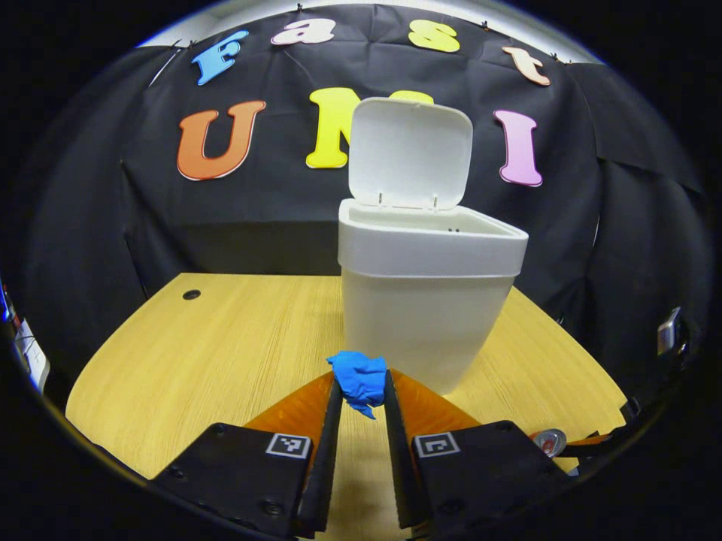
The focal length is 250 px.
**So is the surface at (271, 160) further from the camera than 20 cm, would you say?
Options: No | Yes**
Yes

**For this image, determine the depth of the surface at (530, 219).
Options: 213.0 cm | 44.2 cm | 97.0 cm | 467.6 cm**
44.2 cm

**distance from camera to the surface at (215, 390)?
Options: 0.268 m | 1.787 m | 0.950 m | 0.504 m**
0.268 m

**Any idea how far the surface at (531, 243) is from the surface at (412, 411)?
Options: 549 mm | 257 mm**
549 mm

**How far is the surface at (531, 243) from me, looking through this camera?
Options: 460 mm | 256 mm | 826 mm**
460 mm

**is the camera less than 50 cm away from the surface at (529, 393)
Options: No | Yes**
Yes

